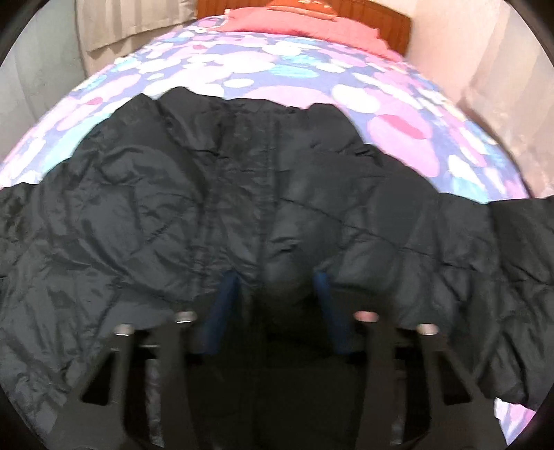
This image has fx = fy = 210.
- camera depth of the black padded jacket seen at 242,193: 14 cm.
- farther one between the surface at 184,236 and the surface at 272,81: The surface at 272,81.
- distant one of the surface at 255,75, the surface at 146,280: The surface at 255,75.
